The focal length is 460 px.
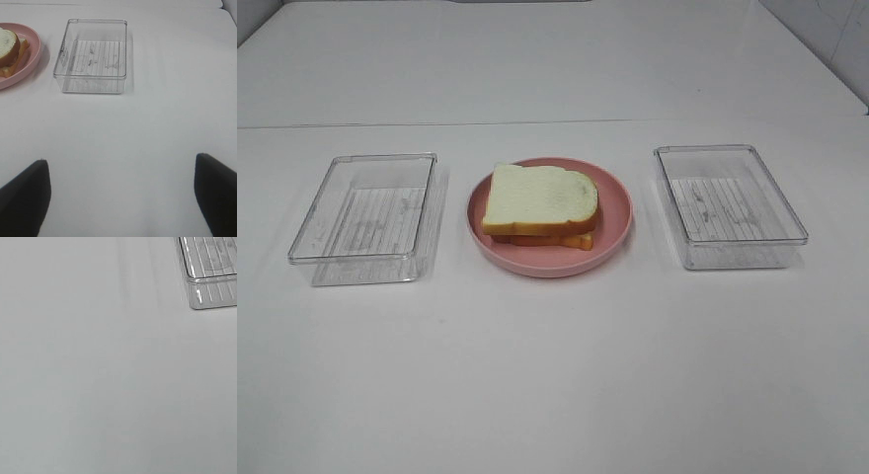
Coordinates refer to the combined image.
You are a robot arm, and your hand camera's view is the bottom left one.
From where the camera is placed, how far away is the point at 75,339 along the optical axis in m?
0.456

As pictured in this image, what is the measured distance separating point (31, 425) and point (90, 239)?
24.7 cm

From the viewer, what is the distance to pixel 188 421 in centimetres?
39.5

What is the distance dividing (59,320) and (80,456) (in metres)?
0.151

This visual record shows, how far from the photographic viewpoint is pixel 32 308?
1.588ft

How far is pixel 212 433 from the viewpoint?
38.6 centimetres

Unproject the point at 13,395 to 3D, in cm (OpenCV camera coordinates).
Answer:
(-9.5, 3.6, 42.2)

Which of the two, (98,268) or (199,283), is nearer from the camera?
(199,283)

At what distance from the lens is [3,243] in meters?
0.550

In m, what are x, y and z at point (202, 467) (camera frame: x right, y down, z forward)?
(0.065, 0.087, 0.370)

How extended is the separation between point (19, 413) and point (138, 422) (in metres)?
0.105

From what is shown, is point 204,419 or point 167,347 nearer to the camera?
point 204,419

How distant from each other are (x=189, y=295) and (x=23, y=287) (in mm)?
182

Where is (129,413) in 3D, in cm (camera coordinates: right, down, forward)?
(0.9, 5.0, 40.3)

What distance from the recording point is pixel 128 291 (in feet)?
1.604

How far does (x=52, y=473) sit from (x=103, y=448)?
1.74 inches

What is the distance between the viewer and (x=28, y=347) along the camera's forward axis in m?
0.453

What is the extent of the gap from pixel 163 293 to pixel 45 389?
16.1 centimetres

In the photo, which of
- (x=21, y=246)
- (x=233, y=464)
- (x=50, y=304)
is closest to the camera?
(x=233, y=464)

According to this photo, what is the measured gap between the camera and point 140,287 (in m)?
0.492

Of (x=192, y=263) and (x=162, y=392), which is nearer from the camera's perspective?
(x=162, y=392)

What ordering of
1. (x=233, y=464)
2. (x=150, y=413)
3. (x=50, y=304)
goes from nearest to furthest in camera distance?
(x=233, y=464) < (x=150, y=413) < (x=50, y=304)

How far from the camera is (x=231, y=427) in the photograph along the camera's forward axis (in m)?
0.388
